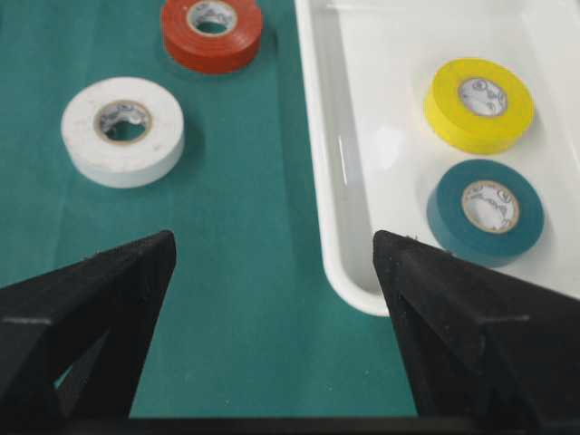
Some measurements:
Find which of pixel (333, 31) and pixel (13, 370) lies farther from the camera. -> Pixel (333, 31)
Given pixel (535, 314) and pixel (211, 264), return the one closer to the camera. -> Pixel (535, 314)
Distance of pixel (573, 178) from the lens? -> 41.0 centimetres
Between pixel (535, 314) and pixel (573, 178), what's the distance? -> 36.1 centimetres
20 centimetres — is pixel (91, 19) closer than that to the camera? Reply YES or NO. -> NO
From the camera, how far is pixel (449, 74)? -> 41.7 centimetres
